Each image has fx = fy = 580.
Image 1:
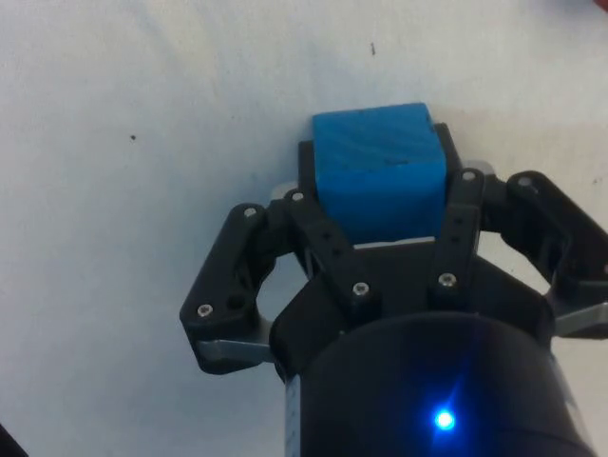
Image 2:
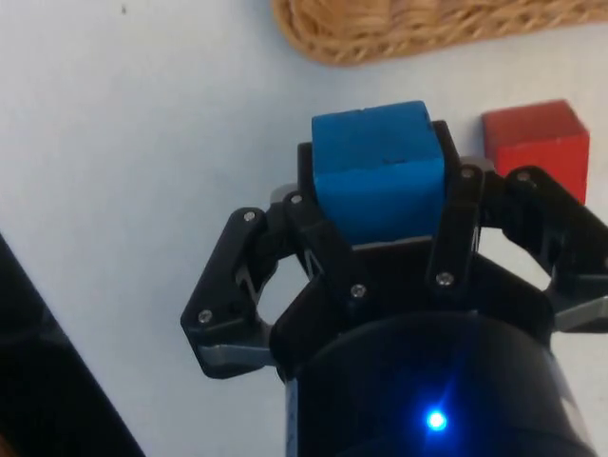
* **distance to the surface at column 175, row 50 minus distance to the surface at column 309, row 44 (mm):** 66
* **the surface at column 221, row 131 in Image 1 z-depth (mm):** 261
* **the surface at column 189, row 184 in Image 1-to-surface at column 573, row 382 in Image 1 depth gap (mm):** 87
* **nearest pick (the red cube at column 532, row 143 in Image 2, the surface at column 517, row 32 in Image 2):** surface at column 517, row 32 in Image 2
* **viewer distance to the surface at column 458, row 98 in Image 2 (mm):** 362
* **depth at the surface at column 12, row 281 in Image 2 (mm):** 1472
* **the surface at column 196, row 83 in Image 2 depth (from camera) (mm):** 370
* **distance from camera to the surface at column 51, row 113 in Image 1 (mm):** 257
